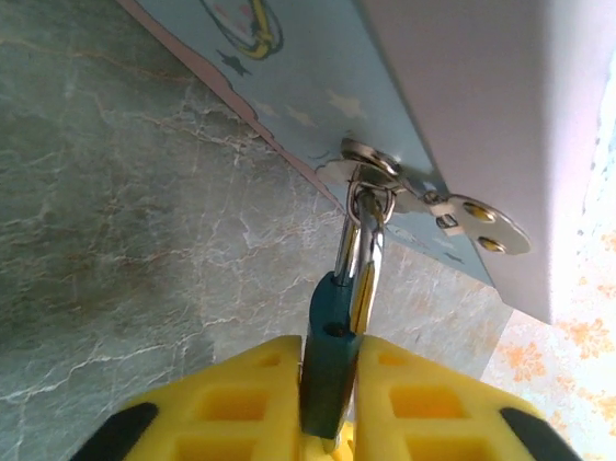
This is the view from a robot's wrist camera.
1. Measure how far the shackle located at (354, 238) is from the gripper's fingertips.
0.031 m.
